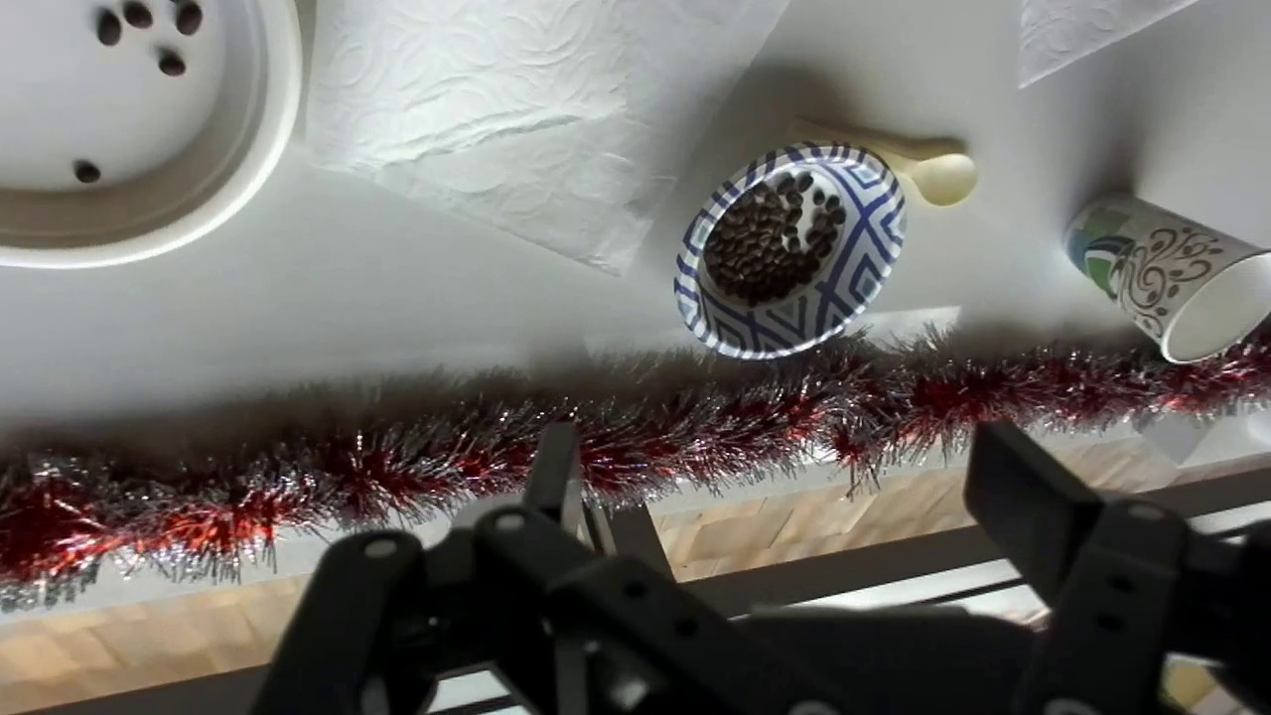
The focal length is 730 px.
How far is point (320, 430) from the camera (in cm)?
46.1
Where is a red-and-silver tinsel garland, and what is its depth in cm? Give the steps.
Location: (695, 418)
Edges: (619, 360), (640, 500)
Size in the image = √((640 - 619)² + (500 - 360)²) = 142 px
Physical size ≈ 10.3 cm
Depth = focal length × physical size / size in the image = 730 × 10.3 / 142 = 53.0 cm
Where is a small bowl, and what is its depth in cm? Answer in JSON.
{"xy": [770, 331], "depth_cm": 48.0}
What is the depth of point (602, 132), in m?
0.39
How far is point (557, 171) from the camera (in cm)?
39.6
